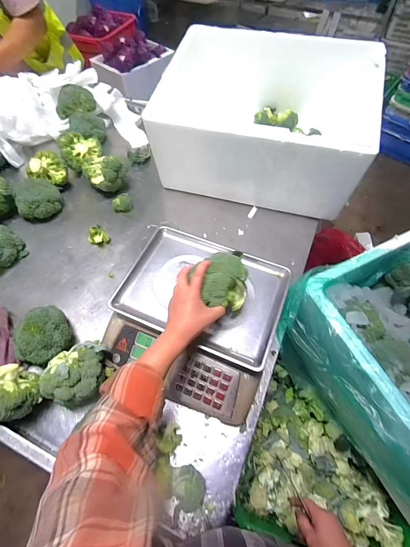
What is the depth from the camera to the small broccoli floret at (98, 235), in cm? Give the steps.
Edges: (87, 238), (110, 238)
Real size across the line of sight ≈ 6.5 cm
Size in pixels = 110 - 87 = 23 px
Focal length ≈ 270 px
Depth = focal length × real size / size in pixels = 270 × 6.5 / 23 = 76.3 cm
